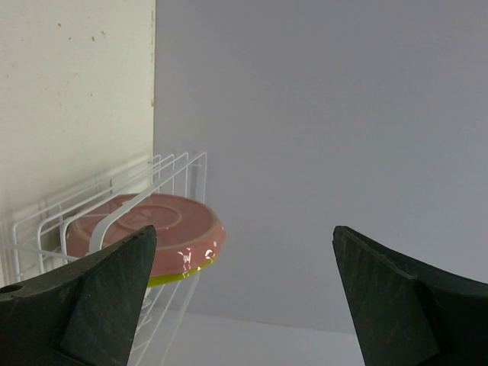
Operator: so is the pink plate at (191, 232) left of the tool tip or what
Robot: yes
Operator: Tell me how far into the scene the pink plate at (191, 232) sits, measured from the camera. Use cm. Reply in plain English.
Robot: About 36.2 cm from the camera.
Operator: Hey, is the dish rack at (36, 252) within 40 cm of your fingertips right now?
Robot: yes
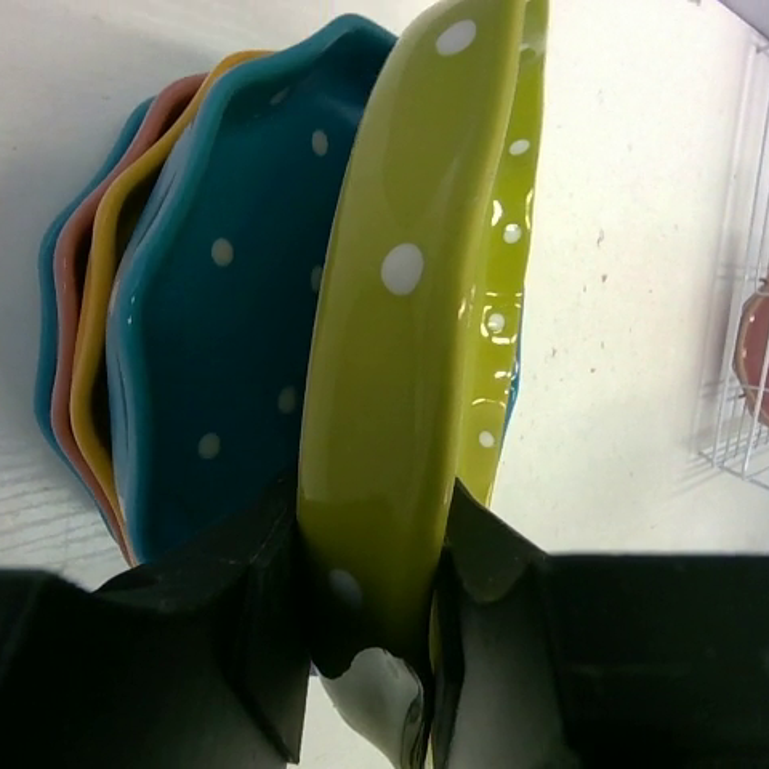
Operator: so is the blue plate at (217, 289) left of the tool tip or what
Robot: yes
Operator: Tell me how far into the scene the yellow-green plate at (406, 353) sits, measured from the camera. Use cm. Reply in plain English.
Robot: About 8.9 cm from the camera.
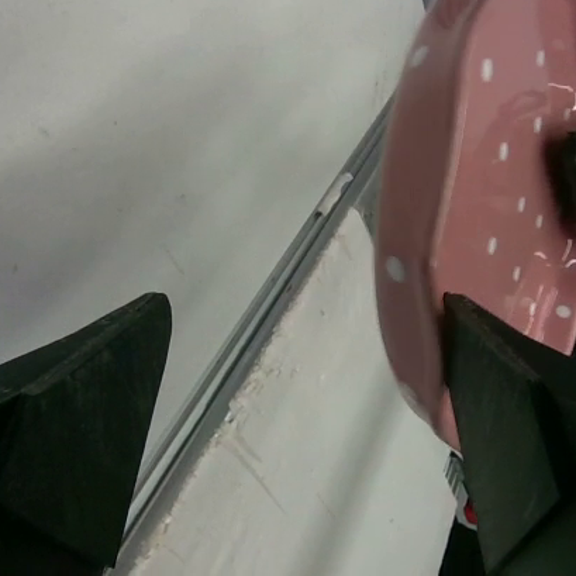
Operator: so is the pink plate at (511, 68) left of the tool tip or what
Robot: no
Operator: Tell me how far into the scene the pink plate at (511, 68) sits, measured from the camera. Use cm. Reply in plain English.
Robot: About 19.3 cm from the camera.
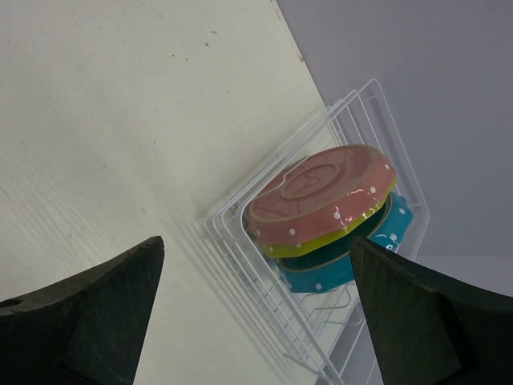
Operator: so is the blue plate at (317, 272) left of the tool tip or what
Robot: no
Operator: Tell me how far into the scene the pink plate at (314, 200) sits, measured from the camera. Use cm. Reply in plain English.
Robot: About 34.9 cm from the camera.
